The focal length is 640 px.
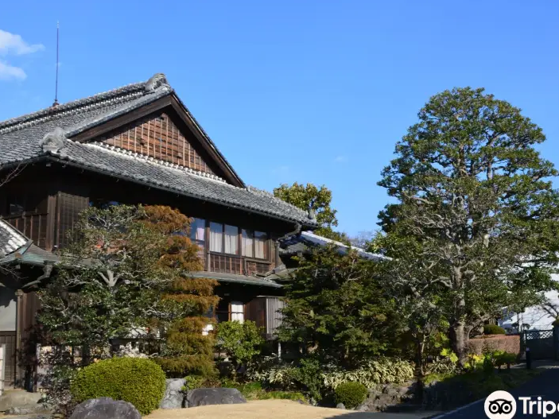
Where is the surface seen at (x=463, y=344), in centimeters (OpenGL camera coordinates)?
(559, -410, -1934)

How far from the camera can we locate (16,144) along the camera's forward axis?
2163cm

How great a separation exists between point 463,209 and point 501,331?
530 inches

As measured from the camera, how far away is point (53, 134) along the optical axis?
18.1 m

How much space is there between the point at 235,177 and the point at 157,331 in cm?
993

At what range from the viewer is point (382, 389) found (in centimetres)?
1835

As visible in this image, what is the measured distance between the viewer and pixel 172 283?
1745 centimetres

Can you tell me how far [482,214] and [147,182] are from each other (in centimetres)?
1119

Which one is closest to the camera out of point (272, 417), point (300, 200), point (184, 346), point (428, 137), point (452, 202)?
point (272, 417)

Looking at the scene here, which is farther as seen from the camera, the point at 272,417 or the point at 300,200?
the point at 300,200

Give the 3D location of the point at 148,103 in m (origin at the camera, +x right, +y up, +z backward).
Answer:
(-4.60, 3.72, -22.78)

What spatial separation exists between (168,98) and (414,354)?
12.5m

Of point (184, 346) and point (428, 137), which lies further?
point (428, 137)

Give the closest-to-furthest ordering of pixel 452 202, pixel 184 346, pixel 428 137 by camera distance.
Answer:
pixel 184 346, pixel 452 202, pixel 428 137

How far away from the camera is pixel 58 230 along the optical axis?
18191 millimetres

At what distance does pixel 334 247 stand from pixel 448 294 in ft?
12.0

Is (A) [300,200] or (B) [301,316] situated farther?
(A) [300,200]

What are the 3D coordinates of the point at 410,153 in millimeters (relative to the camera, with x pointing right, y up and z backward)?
(5530, 2346, -26904)

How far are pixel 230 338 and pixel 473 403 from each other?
781 centimetres

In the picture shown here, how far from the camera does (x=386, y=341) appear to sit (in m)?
19.2

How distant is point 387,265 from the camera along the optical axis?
63.2 ft

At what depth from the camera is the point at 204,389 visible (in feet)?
55.0

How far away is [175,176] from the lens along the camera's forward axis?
22608 millimetres
